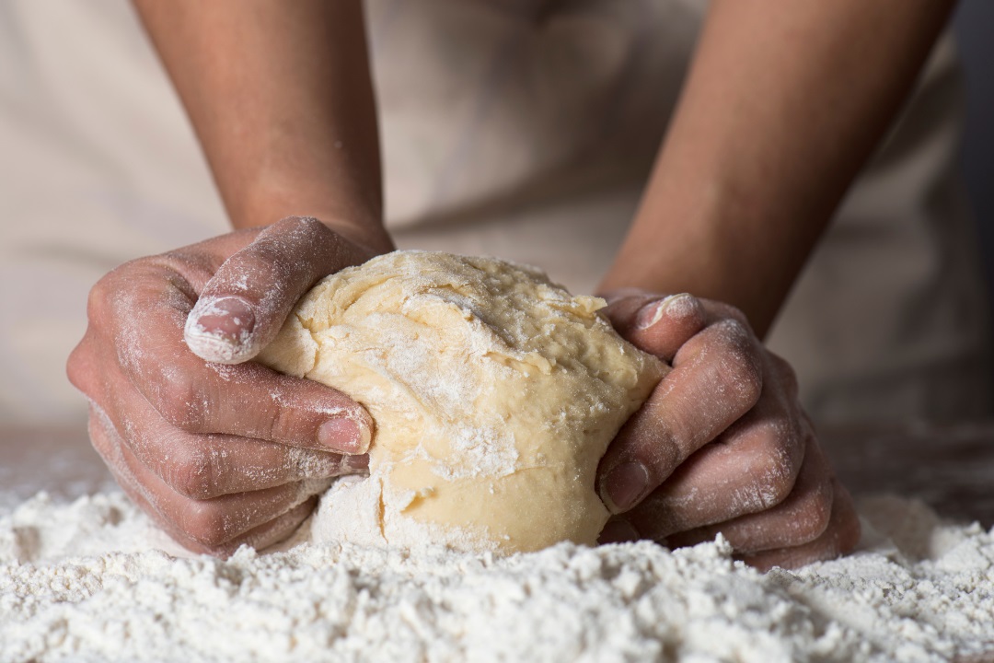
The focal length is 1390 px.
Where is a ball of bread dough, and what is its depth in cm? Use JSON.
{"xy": [465, 401], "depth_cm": 42.3}
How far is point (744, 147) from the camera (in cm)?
59.8
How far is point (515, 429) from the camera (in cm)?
41.9
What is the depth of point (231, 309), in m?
0.40
